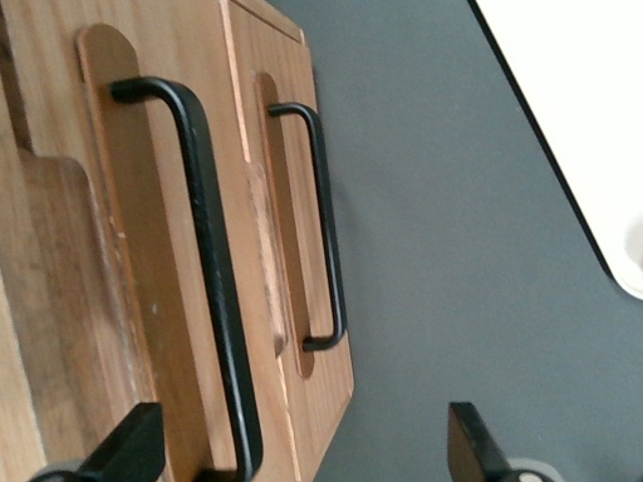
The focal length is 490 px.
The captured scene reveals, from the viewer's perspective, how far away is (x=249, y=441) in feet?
0.633

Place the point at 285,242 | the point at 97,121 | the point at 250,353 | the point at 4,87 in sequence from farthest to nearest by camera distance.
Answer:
the point at 285,242 > the point at 250,353 > the point at 97,121 > the point at 4,87

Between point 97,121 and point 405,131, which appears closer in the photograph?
point 97,121

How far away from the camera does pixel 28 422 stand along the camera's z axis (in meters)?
0.140

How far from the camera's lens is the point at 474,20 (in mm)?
390

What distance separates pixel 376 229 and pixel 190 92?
29.0 centimetres

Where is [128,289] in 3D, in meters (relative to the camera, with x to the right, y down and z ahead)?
(-0.071, 0.018, 0.178)

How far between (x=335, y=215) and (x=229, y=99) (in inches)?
7.79

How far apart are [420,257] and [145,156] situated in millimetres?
300

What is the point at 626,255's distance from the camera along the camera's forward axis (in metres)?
0.387

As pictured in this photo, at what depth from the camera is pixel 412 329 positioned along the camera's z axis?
0.457 metres

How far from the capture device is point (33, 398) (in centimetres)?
14.0

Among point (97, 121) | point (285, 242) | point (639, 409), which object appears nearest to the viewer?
point (97, 121)

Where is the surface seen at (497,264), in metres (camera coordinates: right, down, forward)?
(0.155, 0.020, 0.422)

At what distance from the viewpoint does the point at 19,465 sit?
0.467 ft

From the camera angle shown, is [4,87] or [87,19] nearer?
[4,87]

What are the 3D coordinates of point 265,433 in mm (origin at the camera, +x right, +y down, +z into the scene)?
(-33, 113, 283)

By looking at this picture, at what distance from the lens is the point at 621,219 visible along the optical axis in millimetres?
383

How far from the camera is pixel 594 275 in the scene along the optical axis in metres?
0.400

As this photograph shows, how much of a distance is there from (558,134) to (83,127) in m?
0.352

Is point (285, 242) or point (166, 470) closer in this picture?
point (166, 470)

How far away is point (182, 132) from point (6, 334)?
3.33 inches

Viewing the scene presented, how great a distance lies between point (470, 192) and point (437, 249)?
0.058 metres
